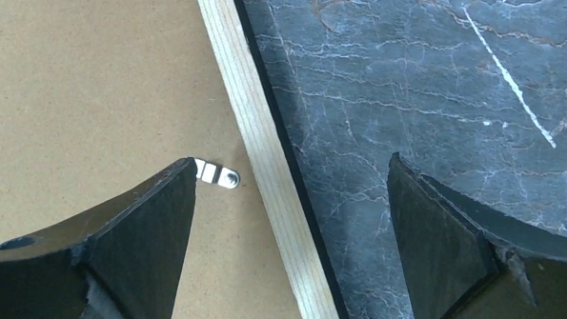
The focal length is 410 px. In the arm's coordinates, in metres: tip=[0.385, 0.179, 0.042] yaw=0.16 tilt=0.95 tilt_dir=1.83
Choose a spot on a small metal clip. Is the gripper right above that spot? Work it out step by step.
Small metal clip: pixel (214, 174)
Where the gripper would land: (301, 161)
Offset right in the picture ≈ -0.038 m
Offset up in the picture ≈ -0.006 m
Picture right, in the arm's axes = (cos(yaw), sin(yaw)) = (cos(0.16), sin(0.16)) = (0.987, 0.159)
Picture up, in the arm's axes = (-sin(yaw), cos(yaw)) = (-0.159, 0.987)
Move = offset right × picture right + offset up × picture up = -0.038 × (0.987, 0.159) + (-0.006) × (-0.159, 0.987) = (-0.037, -0.012) m
New position = tip + move = (0.385, 0.179) + (-0.037, -0.012) = (0.348, 0.167) m
Distance to move = √((-0.037)² + (-0.012)²) = 0.039 m
Lined up (within 0.02 m)? 0.039 ≥ 0.02, so no
